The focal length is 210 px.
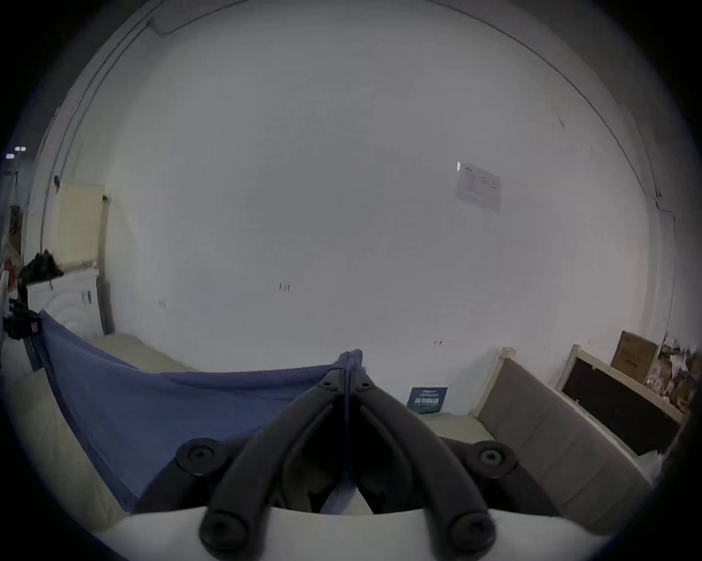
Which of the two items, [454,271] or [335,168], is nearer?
[335,168]

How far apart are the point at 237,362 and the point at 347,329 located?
491 millimetres

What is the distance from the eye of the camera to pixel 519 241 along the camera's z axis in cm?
70.3

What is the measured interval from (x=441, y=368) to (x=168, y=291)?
1253 mm

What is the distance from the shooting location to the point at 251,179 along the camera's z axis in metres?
0.647

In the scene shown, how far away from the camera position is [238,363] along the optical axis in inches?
29.49

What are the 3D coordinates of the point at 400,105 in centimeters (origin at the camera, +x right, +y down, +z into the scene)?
(19.1, -68.5, 60.8)

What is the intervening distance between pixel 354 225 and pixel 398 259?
190 mm

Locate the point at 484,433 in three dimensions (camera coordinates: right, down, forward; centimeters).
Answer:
(54.4, 62.5, 58.1)

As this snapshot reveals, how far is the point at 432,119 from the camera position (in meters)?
0.618

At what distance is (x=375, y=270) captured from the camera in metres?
0.710

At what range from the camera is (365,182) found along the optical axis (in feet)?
2.174

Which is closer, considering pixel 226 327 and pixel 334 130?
pixel 334 130

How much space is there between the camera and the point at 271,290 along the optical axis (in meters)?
0.712

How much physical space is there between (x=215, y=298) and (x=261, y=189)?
1.501 ft

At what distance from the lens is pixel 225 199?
2.148 ft

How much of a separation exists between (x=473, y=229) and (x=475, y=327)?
0.401m

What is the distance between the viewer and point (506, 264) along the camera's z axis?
71.7 centimetres

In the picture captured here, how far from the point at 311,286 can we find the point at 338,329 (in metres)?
0.187

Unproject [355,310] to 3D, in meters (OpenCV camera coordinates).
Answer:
(0.017, 0.105, 0.730)

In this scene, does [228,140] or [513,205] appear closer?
[228,140]
